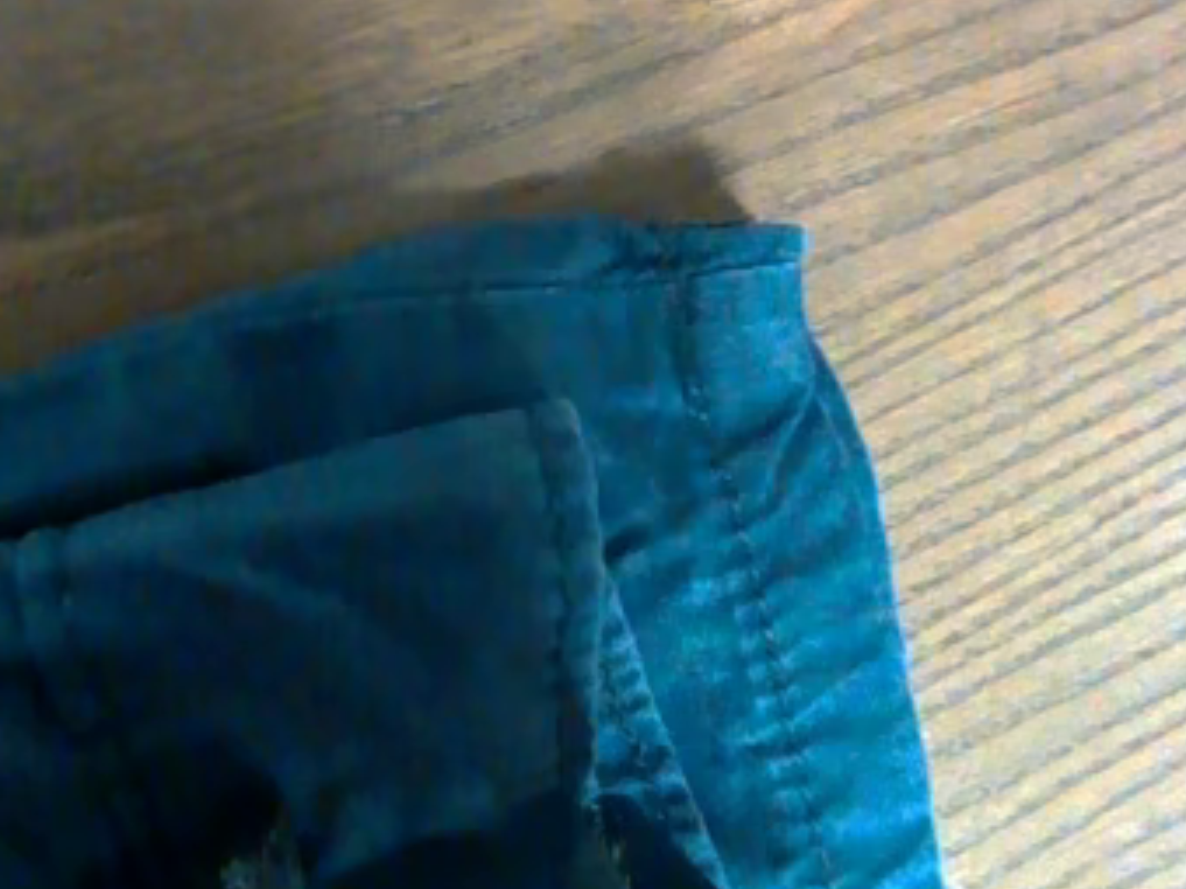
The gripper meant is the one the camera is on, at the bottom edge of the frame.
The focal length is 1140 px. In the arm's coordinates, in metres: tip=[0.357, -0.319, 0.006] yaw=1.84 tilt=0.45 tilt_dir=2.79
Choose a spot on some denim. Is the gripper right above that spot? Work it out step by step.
Denim: pixel (187, 610)
Where the gripper would land: (413, 832)
Gap right in the picture ≈ -0.019 m
Gap up in the picture ≈ 0.021 m
Picture right, in the arm's axes = (cos(yaw), sin(yaw)) = (cos(1.84), sin(1.84)) = (-0.266, 0.964)
Picture up, in the arm's axes = (-sin(yaw), cos(yaw)) = (-0.964, -0.266)
Move = gap right × picture right + gap up × picture up = -0.019 × (-0.266, 0.964) + 0.021 × (-0.964, -0.266) = (-0.015, -0.024) m
Target = tip + move = (0.357, -0.319) + (-0.015, -0.024) = (0.342, -0.343) m
Length of the move = √((-0.015)² + (-0.024)²) = 0.028 m
Lined up (within 0.02 m)? 0.028 ≥ 0.02, so no
